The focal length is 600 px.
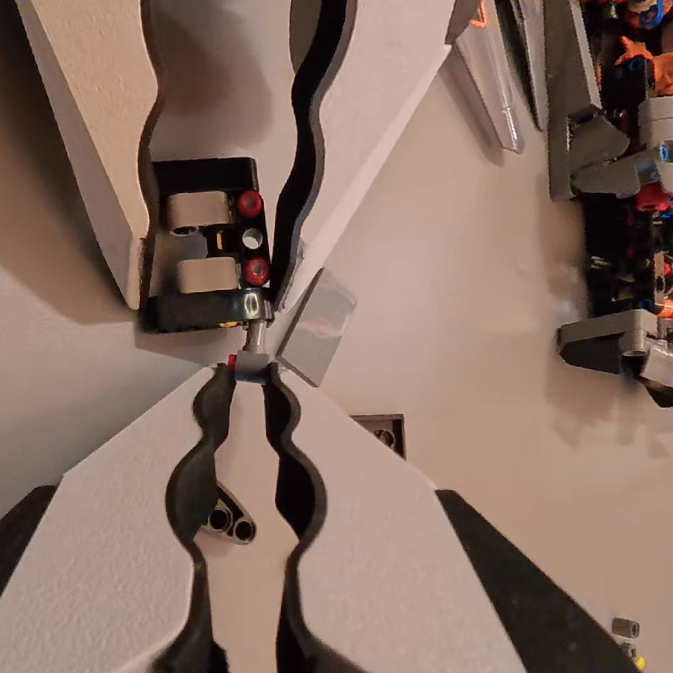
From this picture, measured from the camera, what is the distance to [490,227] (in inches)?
9.57

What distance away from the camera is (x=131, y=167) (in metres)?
0.12

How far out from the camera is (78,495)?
0.08 meters

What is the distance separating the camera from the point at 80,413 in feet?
0.43

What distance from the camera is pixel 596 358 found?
248 millimetres

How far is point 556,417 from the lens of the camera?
25.5 cm

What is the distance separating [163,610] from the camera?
6.7 cm

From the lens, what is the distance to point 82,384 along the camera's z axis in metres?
0.13

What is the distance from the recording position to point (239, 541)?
143 millimetres
